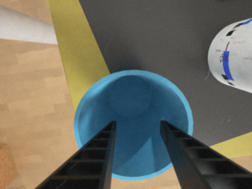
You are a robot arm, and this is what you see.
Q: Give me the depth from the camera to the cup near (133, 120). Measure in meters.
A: It's 0.199m away.
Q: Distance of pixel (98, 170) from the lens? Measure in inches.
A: Somewhere near 3.1in.
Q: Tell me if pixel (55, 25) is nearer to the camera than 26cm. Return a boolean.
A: true
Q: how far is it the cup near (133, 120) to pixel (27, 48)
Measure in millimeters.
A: Close to 1064mm.
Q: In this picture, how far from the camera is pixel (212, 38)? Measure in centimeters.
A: 19.0cm, roughly.
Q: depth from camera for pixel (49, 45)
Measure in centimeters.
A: Pixel (49, 45) sits about 102.9cm away.
